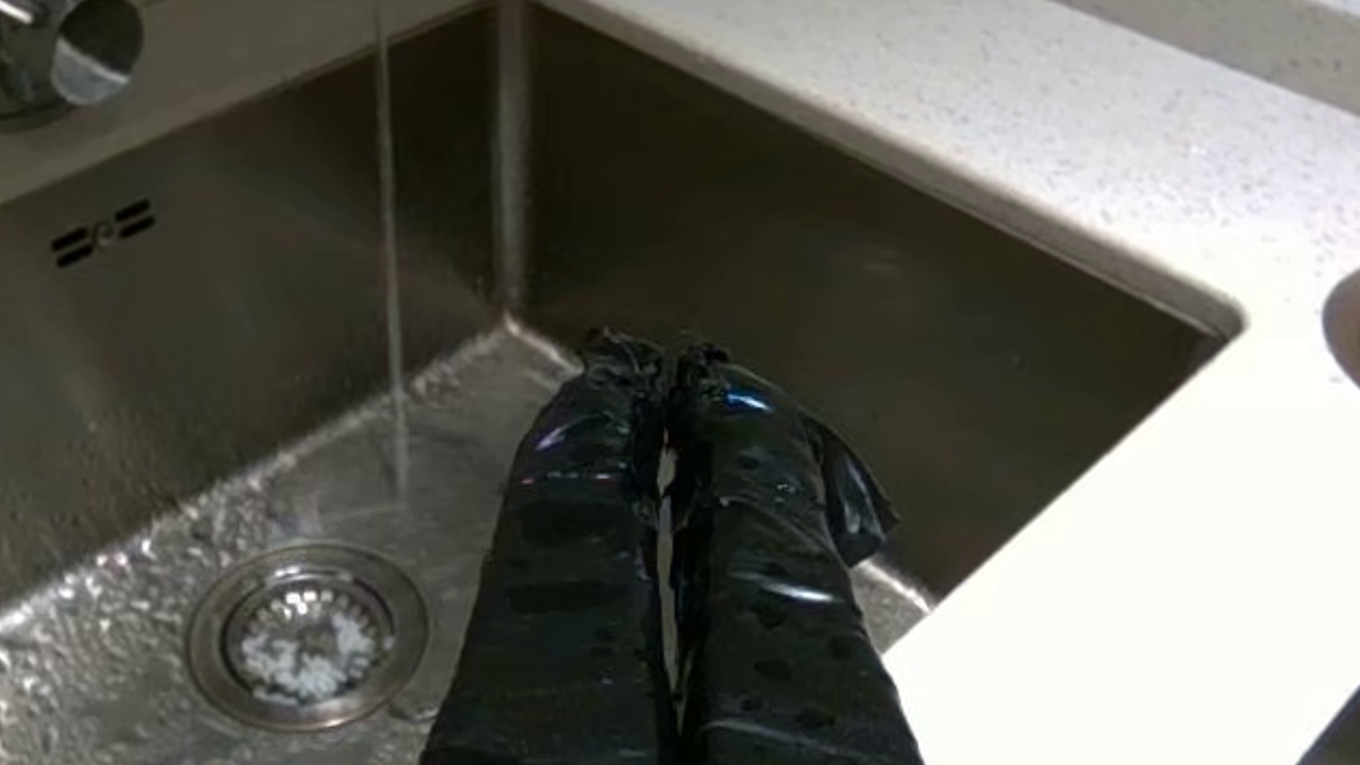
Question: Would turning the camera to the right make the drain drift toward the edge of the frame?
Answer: yes

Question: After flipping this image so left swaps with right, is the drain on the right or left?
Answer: right

